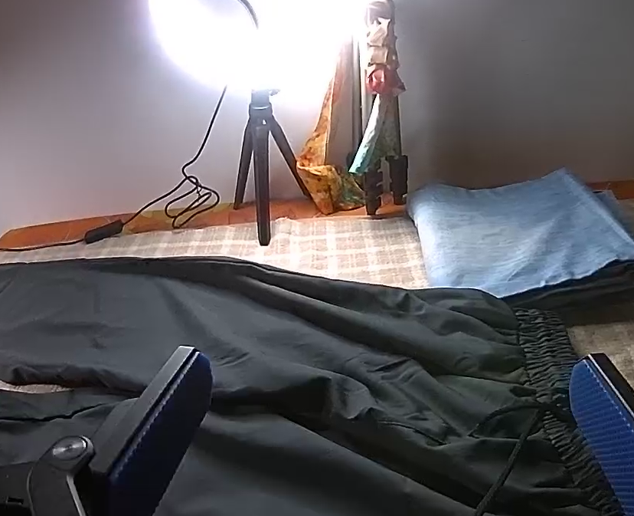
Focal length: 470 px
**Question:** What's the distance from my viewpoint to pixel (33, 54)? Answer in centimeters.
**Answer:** 58.7 centimeters

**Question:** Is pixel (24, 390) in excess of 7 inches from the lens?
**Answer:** yes

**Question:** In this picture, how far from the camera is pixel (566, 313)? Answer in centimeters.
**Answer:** 43.1 centimeters

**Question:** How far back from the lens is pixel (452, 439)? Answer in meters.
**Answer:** 0.299 meters

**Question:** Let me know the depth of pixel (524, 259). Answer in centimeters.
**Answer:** 46.3 centimeters

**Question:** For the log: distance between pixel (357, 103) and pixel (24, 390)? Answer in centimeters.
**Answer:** 51.5 centimeters

